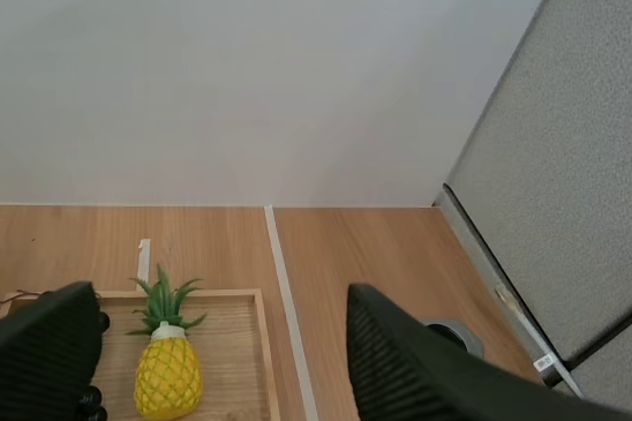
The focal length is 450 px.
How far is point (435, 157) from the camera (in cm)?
62.2
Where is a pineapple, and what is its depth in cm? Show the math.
Pixel: (170, 384)
Endpoints: (163, 420), (169, 286)
Size in the image = √((169 − 163)² + (420 − 286)²) = 134 px
True size ≈ 11.6 cm
Distance from the camera = focal length × true size / size in the image = 450 × 11.6 / 134 = 39.0 cm
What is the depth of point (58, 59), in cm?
44.3
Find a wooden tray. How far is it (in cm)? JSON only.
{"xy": [237, 415], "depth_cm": 40.6}
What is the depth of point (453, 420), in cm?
6.1
